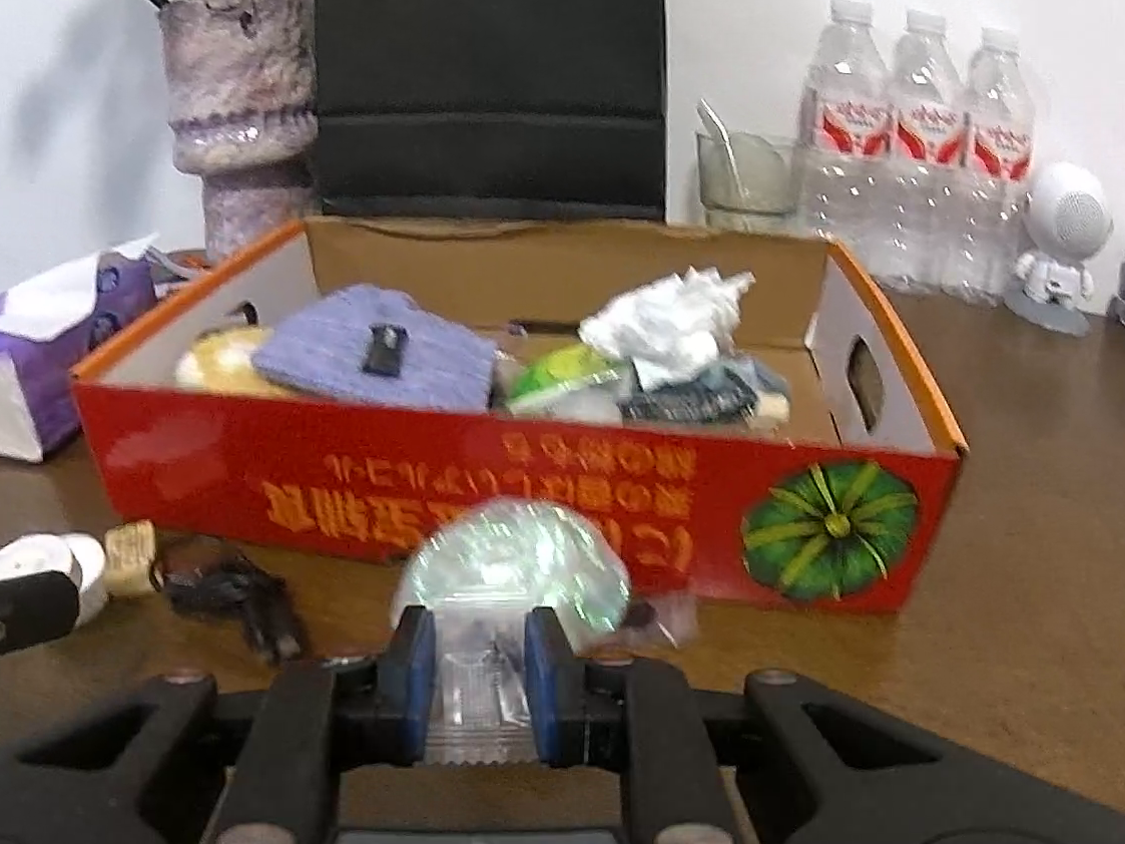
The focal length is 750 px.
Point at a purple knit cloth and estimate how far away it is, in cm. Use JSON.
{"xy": [312, 353], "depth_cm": 30.9}
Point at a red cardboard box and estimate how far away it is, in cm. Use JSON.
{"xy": [823, 511], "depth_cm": 21.8}
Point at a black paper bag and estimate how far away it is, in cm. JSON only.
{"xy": [489, 13], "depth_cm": 45.1}
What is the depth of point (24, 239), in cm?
79.3
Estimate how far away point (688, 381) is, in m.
0.261
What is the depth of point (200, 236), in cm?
72.6
